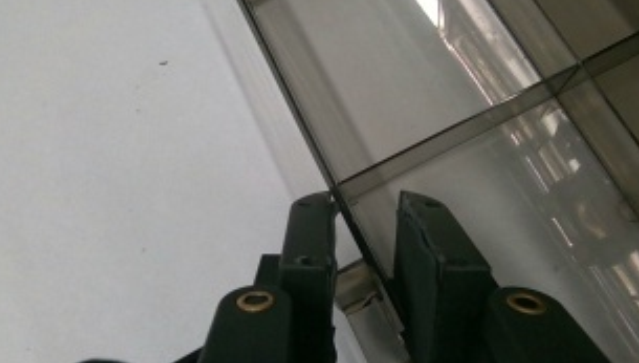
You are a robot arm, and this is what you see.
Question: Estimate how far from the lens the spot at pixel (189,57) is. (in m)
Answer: 0.145 meters

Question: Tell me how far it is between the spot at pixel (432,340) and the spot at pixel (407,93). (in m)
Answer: 0.079 meters

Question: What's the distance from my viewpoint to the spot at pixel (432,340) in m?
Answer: 0.071 meters

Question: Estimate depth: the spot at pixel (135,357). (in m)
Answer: 0.122 meters

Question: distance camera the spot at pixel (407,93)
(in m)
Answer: 0.132 meters

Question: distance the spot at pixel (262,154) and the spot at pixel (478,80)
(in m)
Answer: 0.065 meters

